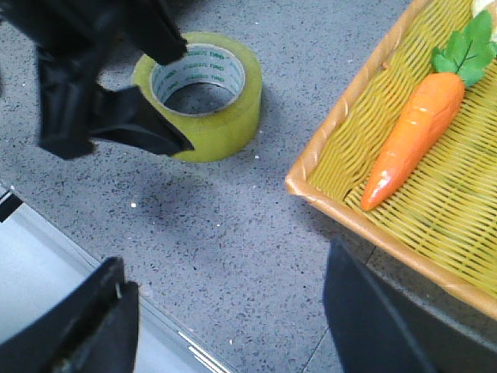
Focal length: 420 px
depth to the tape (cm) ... 38.7
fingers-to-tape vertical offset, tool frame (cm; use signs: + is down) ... -2.8
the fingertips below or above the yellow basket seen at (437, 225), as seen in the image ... below
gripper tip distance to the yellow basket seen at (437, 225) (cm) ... 26.1
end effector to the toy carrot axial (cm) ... 23.4
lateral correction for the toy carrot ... right
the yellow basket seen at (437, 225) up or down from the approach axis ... down
